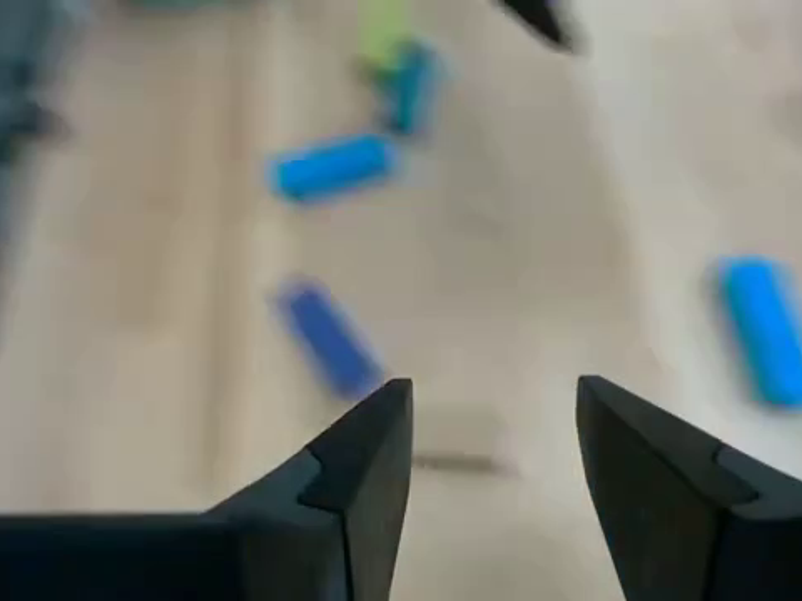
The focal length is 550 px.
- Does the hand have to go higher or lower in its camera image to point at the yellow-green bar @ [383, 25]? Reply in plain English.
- To aim directly at the yellow-green bar @ [383, 25], the end effector must shift, in its own camera frame, up.
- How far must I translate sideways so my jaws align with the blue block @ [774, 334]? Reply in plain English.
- Measured sideways from the fingers, the position of the blue block @ [774, 334] is 149 mm to the right.
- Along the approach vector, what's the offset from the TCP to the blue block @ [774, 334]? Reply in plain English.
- Only counting the approach direction, the blue block @ [774, 334] is forward of the fingertip plane by 142 mm.
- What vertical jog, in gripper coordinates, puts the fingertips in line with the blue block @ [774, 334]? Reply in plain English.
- The gripper's vertical error to the blue block @ [774, 334], expressed in its own frame, is 49 mm down.
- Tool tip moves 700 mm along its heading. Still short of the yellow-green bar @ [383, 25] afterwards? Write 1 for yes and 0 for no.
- 0
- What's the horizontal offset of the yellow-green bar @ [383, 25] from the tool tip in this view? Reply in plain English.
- The side-to-side move that centers the gripper on the yellow-green bar @ [383, 25] is 53 mm to the left.
